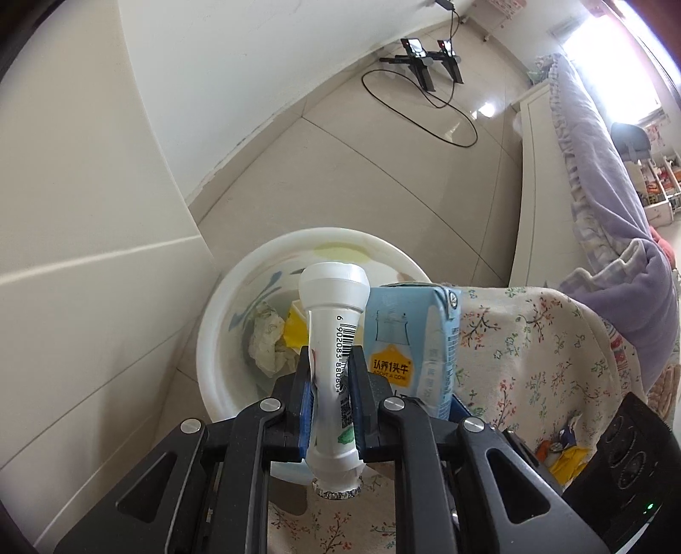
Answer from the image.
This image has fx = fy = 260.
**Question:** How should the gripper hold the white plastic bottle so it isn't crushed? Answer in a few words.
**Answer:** Gently, around its middle

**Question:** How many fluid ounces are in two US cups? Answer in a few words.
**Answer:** 16 fluid ounces

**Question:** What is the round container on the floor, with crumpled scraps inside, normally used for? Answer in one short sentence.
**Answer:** It is normally used for collecting rubbish.

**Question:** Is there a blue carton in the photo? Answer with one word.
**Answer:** Yes

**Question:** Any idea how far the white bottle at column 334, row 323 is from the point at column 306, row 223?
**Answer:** roughly 43.2 cm

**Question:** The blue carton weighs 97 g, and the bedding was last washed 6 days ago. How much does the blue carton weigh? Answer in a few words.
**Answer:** 97 g

